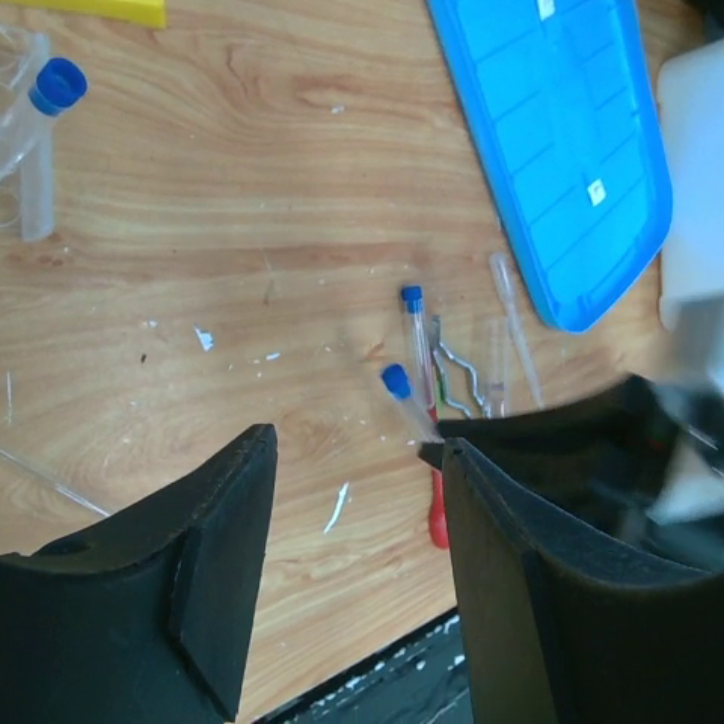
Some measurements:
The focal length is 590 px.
<question>To slide the test tube @ x=59, y=86 away from the small tube @ x=412, y=294, which way do I push it, right or left, from the camera's view?</question>
<answer>left</answer>
<question>Moving straight from the camera at a steady speed, which of the small tube @ x=412, y=294 or the test tube @ x=59, y=86 would be reached later?</question>
<answer>the small tube</answer>
<question>If the arm is centered on the test tube @ x=59, y=86 and needs to be centered on the small tube @ x=412, y=294, does it move right or left in the camera view?</question>
<answer>right</answer>
<question>In the OpenGL convention, where the camera looks down the negative z axis, which object has a z value nearer to zero, the test tube @ x=59, y=86 or the small tube @ x=412, y=294?</question>
<answer>the test tube</answer>
